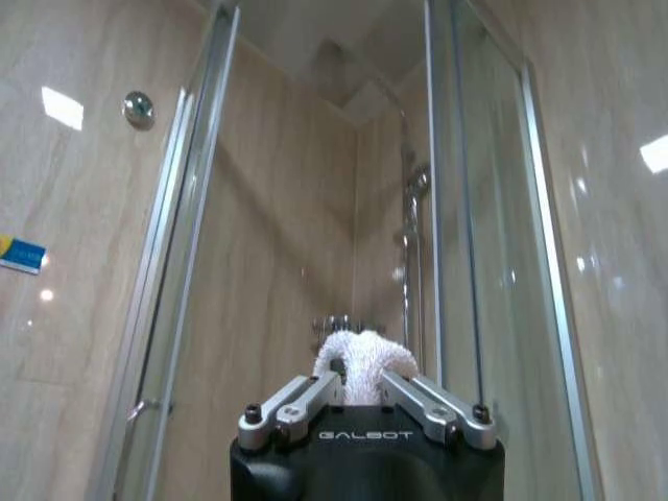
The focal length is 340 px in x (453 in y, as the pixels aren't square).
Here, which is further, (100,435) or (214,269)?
(214,269)

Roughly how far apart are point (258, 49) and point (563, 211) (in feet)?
4.096

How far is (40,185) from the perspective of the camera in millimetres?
945

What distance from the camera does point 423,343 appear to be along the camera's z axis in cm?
115.0

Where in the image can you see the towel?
(364, 354)

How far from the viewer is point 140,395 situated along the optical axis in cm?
61.3

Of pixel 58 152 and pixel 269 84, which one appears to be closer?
pixel 58 152

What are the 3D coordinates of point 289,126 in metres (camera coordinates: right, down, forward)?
(-0.204, -0.423, 1.489)

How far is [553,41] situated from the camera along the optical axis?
1020mm

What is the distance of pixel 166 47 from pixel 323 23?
0.599m

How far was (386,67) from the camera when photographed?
1469 mm

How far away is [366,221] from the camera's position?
1.538 meters

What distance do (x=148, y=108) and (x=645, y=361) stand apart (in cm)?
145.4

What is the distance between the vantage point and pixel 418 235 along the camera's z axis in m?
1.238

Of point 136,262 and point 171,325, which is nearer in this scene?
point 171,325

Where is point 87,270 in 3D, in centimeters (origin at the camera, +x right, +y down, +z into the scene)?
(-70.8, 3.2, 96.3)

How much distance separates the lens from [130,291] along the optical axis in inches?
39.90

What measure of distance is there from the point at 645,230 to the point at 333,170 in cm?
112.1
